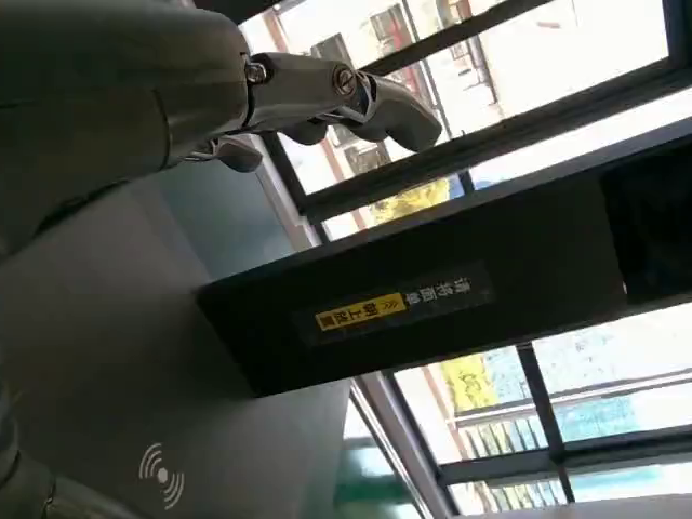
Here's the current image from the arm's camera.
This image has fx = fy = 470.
Can you see the black scanner plate? Yes or no? -> Yes.
